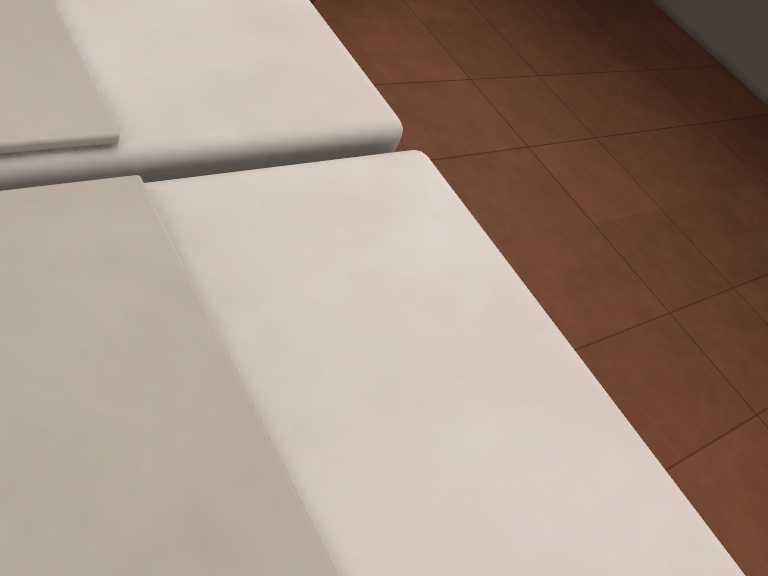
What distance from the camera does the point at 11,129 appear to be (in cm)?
65.5

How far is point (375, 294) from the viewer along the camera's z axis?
2.312ft

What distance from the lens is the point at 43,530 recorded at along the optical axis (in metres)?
0.453

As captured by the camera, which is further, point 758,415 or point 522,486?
point 758,415

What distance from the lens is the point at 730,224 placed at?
279.8 cm

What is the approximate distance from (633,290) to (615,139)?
87.9 cm

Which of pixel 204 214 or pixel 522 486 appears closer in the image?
pixel 522 486

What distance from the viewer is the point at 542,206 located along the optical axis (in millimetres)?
2425

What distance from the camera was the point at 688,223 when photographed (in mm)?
2691

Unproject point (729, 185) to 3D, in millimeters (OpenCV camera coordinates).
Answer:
(1477, -438, 3004)

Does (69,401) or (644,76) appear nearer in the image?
(69,401)

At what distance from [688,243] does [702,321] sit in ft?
1.292

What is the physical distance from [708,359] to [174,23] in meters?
1.937

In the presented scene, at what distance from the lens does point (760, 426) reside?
2.101 meters

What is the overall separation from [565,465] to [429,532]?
0.163 meters

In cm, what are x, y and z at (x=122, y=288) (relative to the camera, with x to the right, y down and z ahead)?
(-21.9, 0.0, 58.8)

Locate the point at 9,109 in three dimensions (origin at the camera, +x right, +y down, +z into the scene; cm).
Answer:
(-35.7, -17.0, 67.0)

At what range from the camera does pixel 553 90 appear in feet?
9.813

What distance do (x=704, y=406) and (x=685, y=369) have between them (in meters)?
0.128

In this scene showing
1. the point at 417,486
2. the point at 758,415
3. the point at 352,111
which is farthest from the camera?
the point at 758,415

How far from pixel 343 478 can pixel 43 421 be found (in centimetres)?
22.7

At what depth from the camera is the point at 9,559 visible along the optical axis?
1.433 feet

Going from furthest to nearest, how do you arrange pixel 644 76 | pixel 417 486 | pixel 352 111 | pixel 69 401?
pixel 644 76 > pixel 352 111 > pixel 417 486 > pixel 69 401
